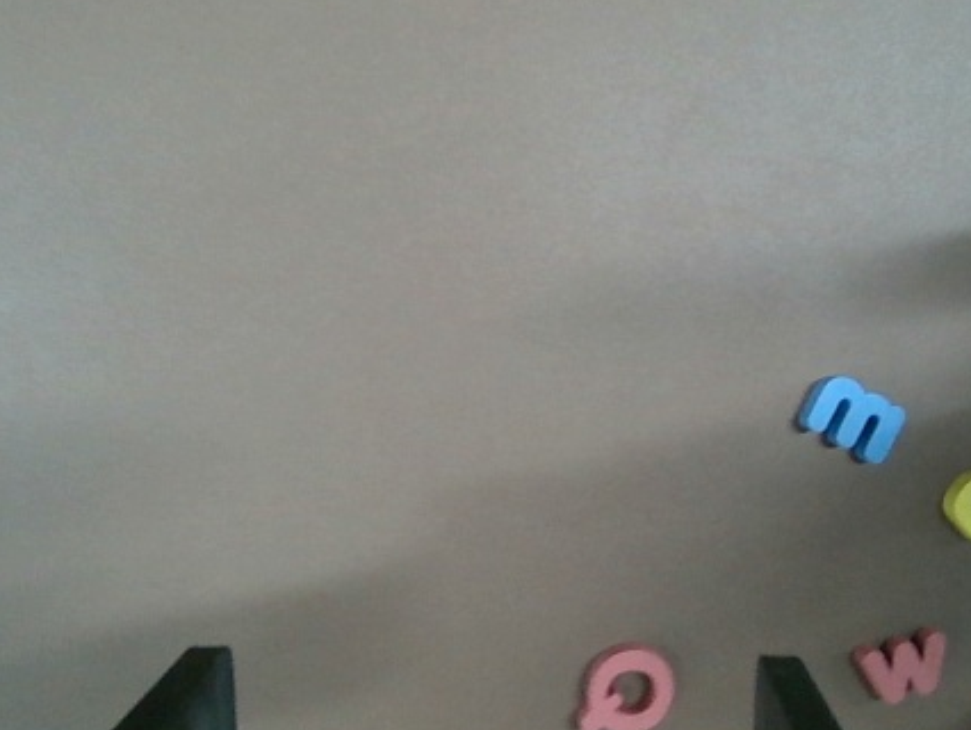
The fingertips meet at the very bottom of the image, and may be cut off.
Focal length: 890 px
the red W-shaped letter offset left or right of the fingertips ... 146 mm to the right
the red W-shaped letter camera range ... 347 mm
